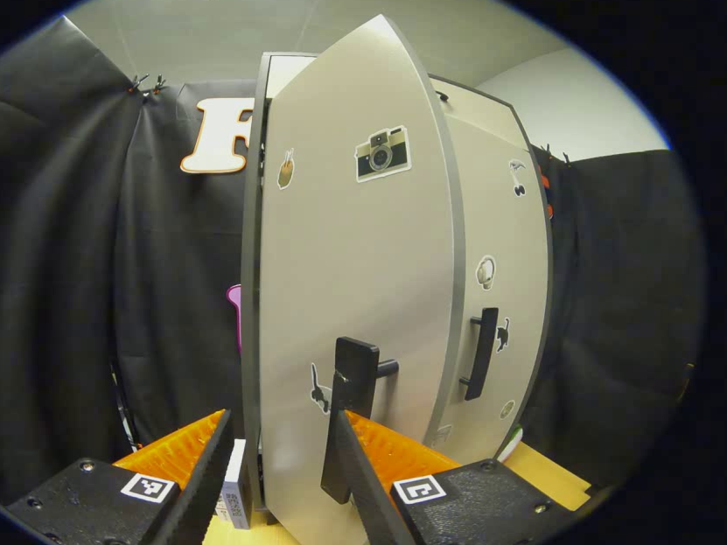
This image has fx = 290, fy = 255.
(1) Tell me the distance from the camera to the spot at pixel (211, 218). (Unit: cm) Digits only.
Solution: 60.2
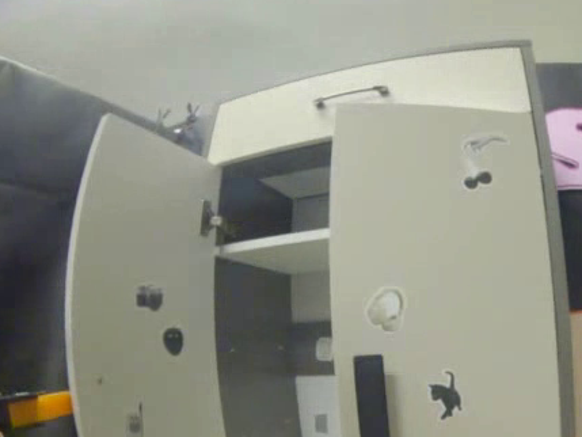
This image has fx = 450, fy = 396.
(2) Tell me the distance from the camera to the spot at pixel (447, 390). (Unit: cm) Digits only.
Solution: 41.8
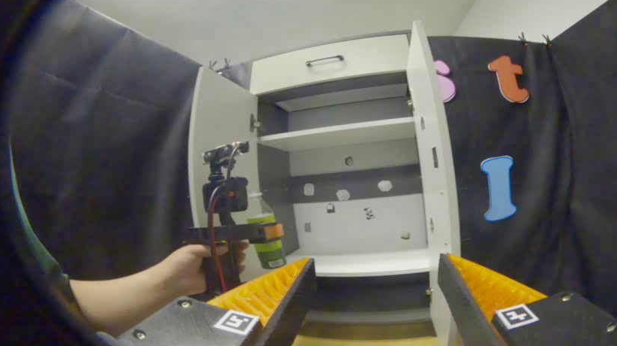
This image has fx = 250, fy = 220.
(3) Tell me the distance from the camera to the spot at pixel (516, 66). (Unit: cm) Digits only.
Solution: 72.4
